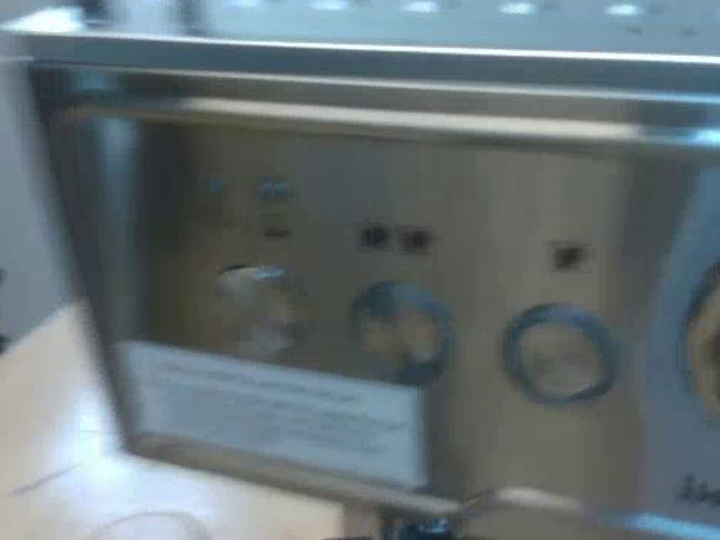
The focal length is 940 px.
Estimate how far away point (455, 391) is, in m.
0.176
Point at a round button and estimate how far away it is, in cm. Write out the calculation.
Location: (560, 351)
Opposite edges: (504, 354), (615, 354)
Size in the image = 615 − 504 = 111 px
Real size ≈ 1.9 cm
Depth = focal length × real size / size in the image = 940 × 1.9 / 111 = 16.1 cm
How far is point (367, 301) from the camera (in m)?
0.173
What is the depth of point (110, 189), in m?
0.182
